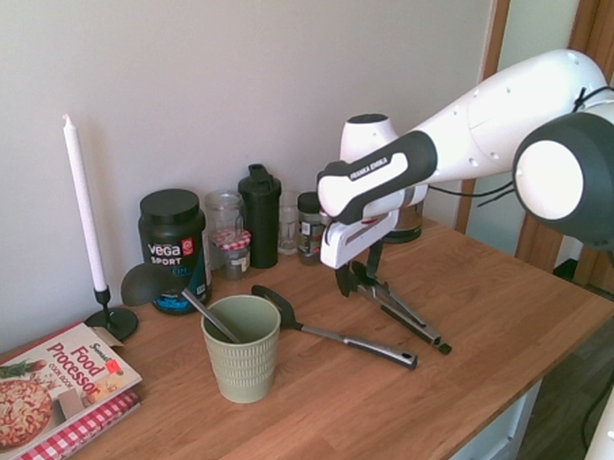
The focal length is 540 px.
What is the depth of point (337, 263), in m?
0.96
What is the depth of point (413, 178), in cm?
66.7
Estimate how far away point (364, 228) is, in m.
0.98
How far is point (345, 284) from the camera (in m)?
1.02
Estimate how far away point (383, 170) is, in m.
0.70
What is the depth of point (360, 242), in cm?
98.6
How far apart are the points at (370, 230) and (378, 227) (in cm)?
2.6
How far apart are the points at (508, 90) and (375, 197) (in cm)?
23.3
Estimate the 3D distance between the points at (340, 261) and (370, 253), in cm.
13.7
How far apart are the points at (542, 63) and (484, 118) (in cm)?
7.6
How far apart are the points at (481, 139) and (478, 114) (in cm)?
2.6
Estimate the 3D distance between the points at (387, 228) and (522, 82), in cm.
52.5
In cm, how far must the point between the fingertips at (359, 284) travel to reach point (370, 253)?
6.6
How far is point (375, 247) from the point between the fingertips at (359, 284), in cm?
8.1
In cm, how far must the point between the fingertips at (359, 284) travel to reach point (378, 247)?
8.3
